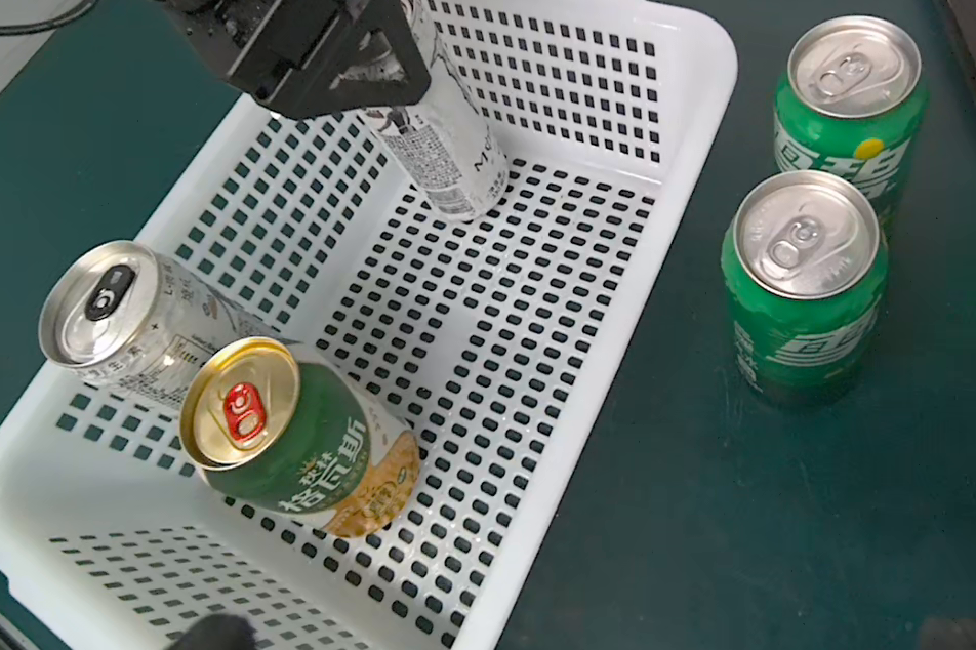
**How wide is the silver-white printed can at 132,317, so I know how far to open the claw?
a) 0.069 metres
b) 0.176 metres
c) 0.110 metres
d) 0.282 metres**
a) 0.069 metres

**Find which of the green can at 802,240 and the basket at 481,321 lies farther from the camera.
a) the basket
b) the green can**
a) the basket

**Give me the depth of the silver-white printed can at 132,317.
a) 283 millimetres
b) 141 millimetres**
a) 283 millimetres

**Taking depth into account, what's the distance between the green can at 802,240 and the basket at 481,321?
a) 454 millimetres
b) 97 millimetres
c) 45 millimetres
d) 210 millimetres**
d) 210 millimetres

